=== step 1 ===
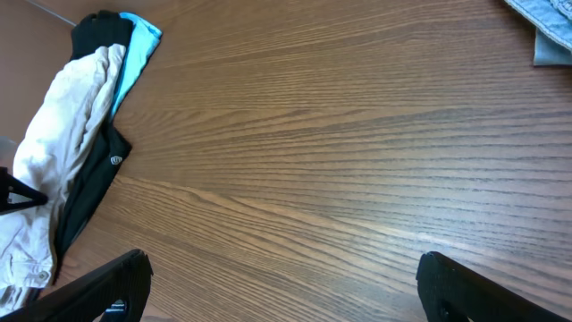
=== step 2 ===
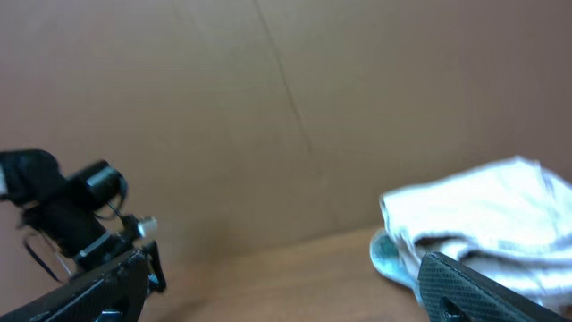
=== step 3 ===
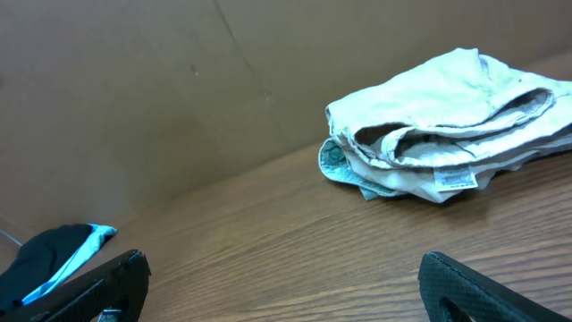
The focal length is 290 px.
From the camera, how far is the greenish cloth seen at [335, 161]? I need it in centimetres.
48.6 cm

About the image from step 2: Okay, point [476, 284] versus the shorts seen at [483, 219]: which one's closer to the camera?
point [476, 284]

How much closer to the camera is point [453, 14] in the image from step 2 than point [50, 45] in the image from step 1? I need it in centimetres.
30.4 cm

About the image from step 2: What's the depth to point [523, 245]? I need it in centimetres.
33.1 cm

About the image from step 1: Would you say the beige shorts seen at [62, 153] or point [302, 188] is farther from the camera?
the beige shorts seen at [62, 153]

